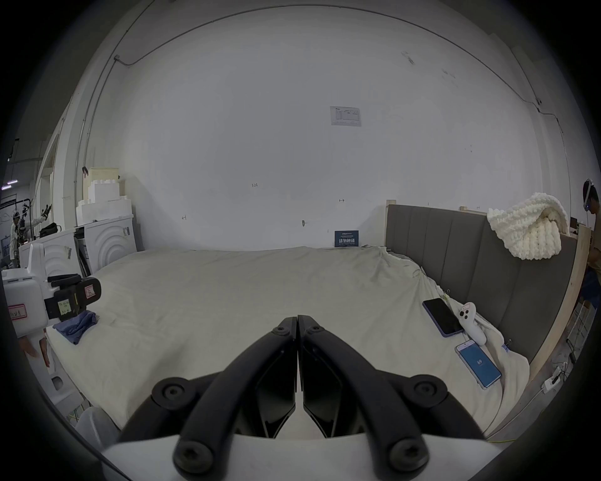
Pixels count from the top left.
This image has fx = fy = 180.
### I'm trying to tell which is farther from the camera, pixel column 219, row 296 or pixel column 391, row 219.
pixel column 391, row 219

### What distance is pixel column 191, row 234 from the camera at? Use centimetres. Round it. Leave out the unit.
129

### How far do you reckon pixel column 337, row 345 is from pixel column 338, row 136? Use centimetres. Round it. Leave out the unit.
132

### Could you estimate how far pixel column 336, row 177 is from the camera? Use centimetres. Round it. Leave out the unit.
117

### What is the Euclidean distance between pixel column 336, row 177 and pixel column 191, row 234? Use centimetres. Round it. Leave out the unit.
122

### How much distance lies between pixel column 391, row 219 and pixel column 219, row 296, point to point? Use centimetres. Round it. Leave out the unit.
105

